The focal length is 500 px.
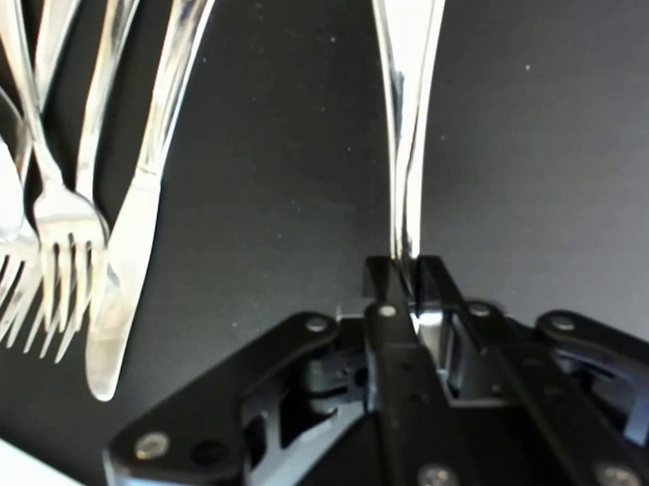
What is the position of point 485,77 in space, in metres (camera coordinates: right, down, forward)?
(0.058, -0.060, 0.182)

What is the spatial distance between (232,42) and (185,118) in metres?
0.033

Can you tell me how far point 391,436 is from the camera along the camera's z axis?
77 millimetres

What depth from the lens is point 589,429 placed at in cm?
7.9

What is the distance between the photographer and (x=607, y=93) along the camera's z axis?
0.184 metres

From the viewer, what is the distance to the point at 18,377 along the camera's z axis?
0.775ft

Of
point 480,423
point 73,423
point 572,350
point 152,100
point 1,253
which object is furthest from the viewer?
point 73,423

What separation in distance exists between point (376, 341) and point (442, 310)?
0.113 ft

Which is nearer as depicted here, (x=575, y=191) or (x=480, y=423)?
(x=480, y=423)

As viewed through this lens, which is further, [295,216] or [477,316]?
[295,216]

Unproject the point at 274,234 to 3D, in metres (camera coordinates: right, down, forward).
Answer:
(-0.020, -0.003, 0.206)

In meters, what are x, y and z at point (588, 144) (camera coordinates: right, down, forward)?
(0.098, -0.037, 0.190)

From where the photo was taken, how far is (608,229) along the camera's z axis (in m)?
0.202

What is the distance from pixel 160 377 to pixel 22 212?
0.307 feet

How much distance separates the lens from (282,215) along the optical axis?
20.3cm

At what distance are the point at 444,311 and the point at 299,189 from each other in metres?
0.084

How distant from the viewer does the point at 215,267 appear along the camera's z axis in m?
0.212

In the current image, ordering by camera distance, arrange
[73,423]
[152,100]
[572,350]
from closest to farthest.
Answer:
[572,350]
[152,100]
[73,423]

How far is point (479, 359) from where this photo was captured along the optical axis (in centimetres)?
11.2

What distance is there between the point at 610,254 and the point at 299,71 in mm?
143

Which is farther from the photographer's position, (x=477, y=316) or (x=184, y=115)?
(x=184, y=115)

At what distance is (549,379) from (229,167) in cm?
14.0

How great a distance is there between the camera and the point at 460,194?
199 mm
